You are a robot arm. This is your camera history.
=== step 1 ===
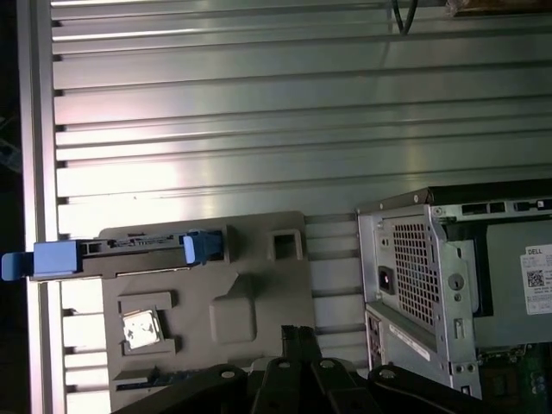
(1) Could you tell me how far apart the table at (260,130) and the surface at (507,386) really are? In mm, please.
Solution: About 371mm apart.
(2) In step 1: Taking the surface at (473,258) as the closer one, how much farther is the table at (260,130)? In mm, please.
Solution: The gap is 175mm.
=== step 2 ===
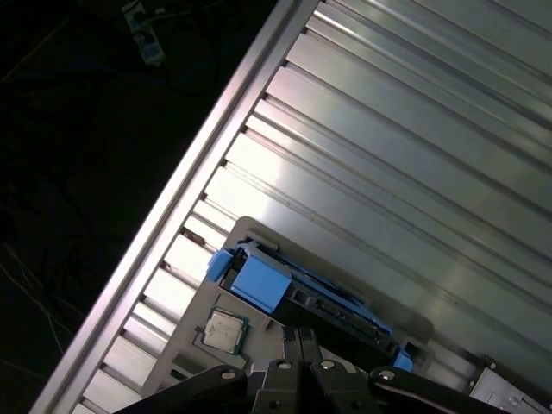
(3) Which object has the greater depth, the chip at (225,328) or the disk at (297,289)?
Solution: The chip, by depth.
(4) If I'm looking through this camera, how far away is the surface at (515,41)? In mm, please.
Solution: Around 341mm.
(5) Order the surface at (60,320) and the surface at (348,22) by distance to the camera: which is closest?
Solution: The surface at (348,22).
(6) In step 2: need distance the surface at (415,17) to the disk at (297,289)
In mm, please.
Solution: My estimate is 316mm.
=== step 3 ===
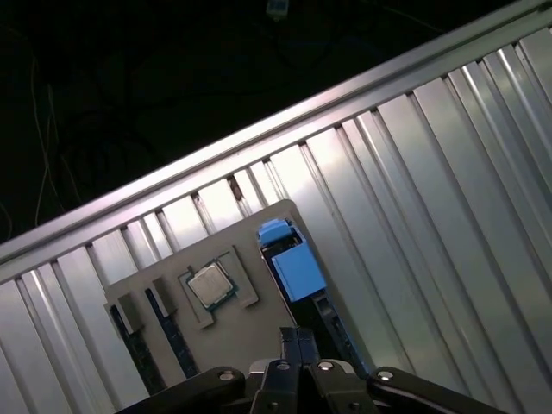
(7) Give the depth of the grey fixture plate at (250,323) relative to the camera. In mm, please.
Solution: Roughly 329mm from the viewpoint.
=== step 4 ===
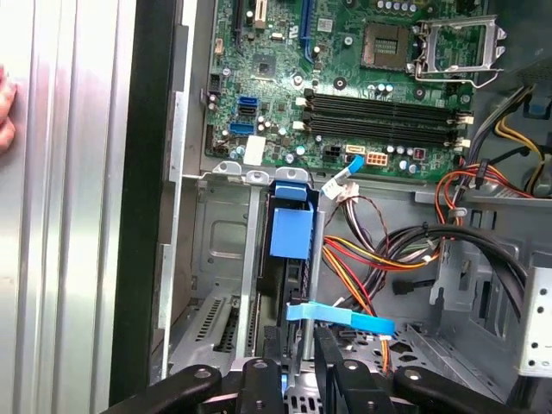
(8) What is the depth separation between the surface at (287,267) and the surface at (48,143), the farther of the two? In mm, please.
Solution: The surface at (48,143) sits 147mm further back.
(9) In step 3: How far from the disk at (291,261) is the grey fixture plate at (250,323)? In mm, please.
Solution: It comes to 173mm.
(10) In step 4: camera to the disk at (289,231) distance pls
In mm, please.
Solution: Looks like 182mm.
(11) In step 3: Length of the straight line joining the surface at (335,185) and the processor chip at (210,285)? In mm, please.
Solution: Looks like 155mm.
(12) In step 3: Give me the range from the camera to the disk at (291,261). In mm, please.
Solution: It's 179mm away.
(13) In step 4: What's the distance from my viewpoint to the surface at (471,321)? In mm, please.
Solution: 286mm or so.
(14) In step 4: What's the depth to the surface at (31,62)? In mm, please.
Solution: Maybe 328mm.
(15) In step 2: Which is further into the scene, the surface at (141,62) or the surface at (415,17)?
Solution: The surface at (141,62) lies farther out.
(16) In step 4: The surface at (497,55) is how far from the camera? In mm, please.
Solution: Maybe 288mm.
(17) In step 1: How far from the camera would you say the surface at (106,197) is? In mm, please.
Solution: Roughly 366mm from the viewpoint.
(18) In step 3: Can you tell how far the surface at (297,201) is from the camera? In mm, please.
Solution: About 339mm.
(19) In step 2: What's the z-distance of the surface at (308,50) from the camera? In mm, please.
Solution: Close to 346mm.
